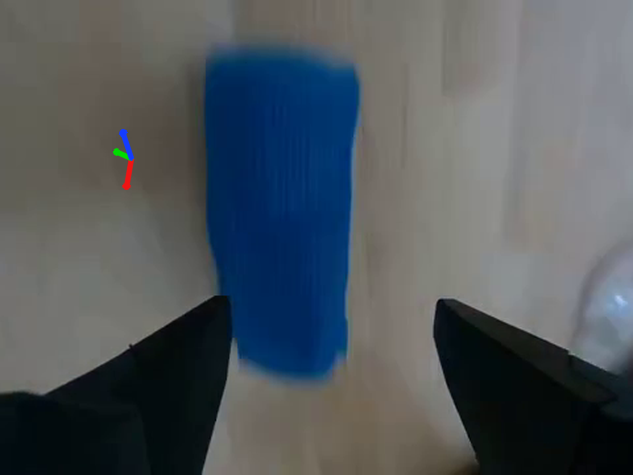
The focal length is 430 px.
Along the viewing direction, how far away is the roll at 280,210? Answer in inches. 5.3
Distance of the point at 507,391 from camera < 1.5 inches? no
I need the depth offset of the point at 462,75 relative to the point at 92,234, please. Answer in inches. 1.8
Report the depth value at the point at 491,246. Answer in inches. 9.6
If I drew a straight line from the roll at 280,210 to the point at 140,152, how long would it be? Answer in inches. 2.1
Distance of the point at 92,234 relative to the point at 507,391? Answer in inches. 5.2
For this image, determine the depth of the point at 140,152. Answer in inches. 5.6
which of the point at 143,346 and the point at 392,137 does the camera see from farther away point at 392,137
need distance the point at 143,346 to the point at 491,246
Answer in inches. 8.3
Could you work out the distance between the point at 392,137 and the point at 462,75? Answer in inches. 1.7
